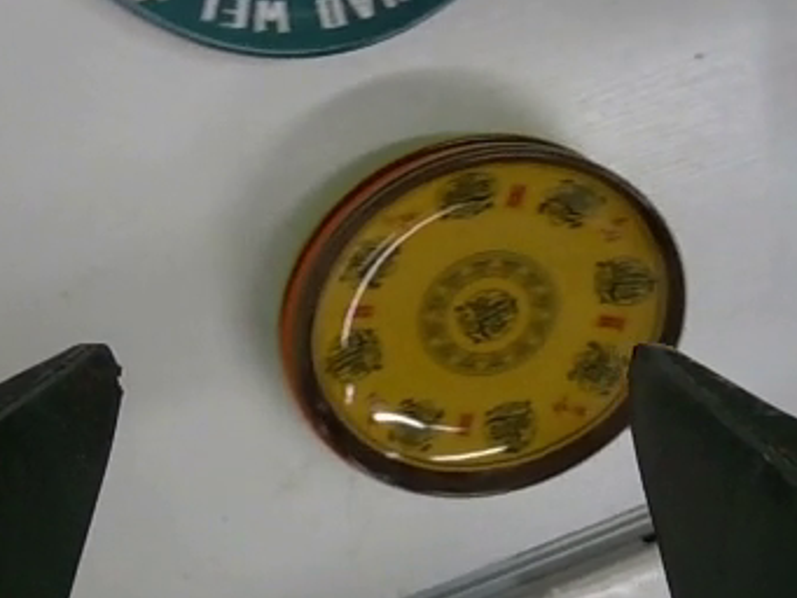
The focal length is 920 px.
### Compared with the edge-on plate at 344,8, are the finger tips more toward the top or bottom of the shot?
Bottom.

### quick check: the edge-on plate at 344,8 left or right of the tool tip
Left.

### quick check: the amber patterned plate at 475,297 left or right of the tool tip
Right.

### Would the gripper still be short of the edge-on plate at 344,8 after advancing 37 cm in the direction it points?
No.

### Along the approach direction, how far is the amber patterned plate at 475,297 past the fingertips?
12.7 cm.

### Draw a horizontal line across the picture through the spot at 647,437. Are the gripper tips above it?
Yes.

